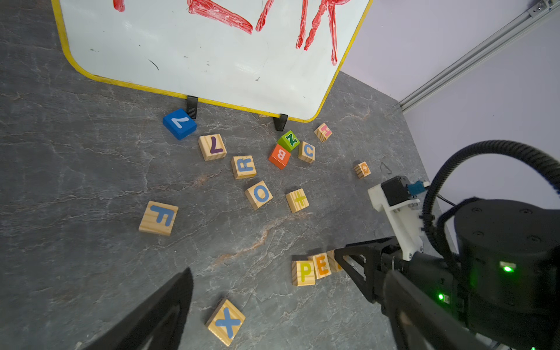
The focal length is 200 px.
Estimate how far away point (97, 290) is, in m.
0.185
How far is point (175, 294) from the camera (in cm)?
8.5
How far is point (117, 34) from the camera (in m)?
0.217
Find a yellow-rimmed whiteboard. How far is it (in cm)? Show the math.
Pixel: (212, 60)
Edges: (68, 61), (344, 61)
Span in the image = 344 - 68 = 276 px
Physical span ≈ 36.7 cm
Distance = focal length * physical span / span in the image = 200 * 36.7 / 276 = 26.6 cm
